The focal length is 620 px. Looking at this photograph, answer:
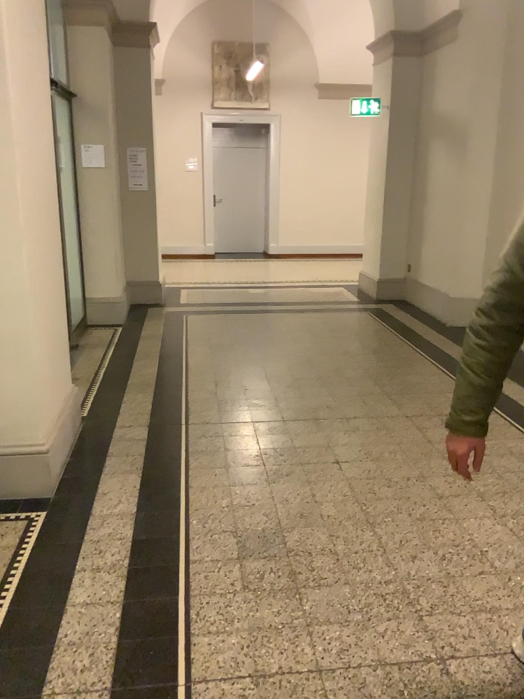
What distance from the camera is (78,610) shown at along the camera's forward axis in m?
2.22

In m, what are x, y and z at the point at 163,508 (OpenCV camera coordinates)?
(-0.46, 0.73, 2.90)

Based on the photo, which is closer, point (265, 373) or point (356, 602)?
point (356, 602)

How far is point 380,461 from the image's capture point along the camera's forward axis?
3.39 meters

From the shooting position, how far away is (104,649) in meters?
2.05

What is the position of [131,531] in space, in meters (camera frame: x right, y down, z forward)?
(-0.56, 0.79, 2.71)

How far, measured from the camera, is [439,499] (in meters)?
2.99

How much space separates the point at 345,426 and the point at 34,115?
2419 millimetres

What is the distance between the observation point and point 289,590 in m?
2.33

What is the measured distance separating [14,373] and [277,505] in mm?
1372

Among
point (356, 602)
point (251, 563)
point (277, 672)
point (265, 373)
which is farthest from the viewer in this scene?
point (265, 373)

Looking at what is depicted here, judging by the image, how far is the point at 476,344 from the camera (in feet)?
5.10

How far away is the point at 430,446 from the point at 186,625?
1917 mm

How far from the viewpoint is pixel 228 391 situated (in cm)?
443

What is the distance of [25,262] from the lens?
280 centimetres

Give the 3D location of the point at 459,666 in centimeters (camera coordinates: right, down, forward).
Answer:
(63, 100, 199)

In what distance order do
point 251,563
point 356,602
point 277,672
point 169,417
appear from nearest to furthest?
1. point 277,672
2. point 356,602
3. point 251,563
4. point 169,417

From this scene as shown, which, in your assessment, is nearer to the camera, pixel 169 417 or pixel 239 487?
pixel 239 487

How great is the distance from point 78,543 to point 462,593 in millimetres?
1538

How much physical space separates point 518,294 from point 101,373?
145 inches

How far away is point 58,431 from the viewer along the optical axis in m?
3.13

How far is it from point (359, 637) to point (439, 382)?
9.61 ft
